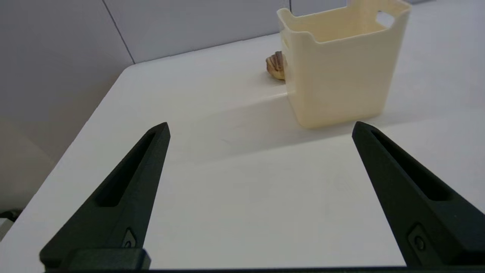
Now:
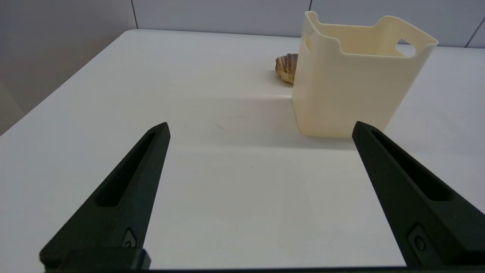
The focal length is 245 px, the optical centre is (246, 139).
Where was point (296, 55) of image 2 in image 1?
[281, 53]
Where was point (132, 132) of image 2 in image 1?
hidden
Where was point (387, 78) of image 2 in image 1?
[371, 55]
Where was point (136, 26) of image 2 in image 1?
[133, 62]
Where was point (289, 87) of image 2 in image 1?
[283, 84]
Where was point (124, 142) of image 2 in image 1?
hidden
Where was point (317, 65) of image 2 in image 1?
[297, 61]
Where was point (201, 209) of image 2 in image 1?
[216, 223]
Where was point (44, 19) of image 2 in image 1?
[53, 78]
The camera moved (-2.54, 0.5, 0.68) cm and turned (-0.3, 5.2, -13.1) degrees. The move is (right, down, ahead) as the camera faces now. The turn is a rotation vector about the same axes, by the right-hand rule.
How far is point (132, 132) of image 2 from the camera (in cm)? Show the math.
Same point in image 1: hidden, so can't triangulate
Depth ≈ 30.1 cm
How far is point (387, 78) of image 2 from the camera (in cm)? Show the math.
Same point in image 1: (371, 55)
Lens distortion: small
Corrected for the turn = (371, 55) rotated by (0.3, -5.2, 13.1) degrees = (359, 84)
Parallax in x = 359 - 387 = -28 px
Pixels from centre = 359 - 246 = 113 px
Depth = (focal length * move right - pixels from centre * move ahead) / parallax = (245 * (-2.54) - 113 * 0.68) / (-28) = (-622.3 - 76.84) / (-28) = -699.14 / (-28) = 25.0 cm
